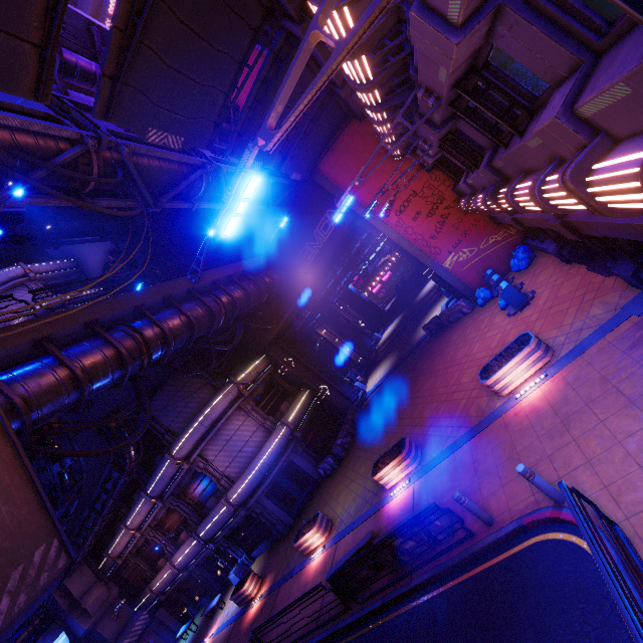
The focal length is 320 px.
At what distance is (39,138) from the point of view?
7.89 meters

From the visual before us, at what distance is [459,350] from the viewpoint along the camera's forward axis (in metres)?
16.7

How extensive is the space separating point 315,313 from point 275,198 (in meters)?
11.5

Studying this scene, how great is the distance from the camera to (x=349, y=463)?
773 inches

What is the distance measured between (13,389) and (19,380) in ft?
0.97

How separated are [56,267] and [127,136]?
2853 centimetres

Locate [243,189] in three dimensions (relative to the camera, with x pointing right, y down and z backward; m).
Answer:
(-0.77, -1.30, -3.16)

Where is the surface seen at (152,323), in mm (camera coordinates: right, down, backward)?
(-6475, 58, -12297)

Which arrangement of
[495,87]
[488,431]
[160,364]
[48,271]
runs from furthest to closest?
[48,271] → [160,364] → [488,431] → [495,87]

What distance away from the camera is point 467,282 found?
742 inches

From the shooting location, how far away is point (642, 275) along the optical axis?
807cm

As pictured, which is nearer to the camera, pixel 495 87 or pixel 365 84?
pixel 495 87

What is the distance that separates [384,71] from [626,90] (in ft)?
18.0

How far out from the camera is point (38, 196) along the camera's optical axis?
331 inches

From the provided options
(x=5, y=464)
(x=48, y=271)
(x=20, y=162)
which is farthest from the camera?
(x=48, y=271)

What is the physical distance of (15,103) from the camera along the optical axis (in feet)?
24.2

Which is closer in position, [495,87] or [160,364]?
[495,87]

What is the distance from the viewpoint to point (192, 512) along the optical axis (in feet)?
75.8

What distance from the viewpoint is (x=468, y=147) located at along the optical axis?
34.0 feet

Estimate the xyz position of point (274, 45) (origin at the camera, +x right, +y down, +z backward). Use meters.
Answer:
(-1.42, -8.39, -9.78)

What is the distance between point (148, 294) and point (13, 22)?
9008mm

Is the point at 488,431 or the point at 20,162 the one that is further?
the point at 488,431

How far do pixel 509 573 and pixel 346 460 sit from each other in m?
14.3
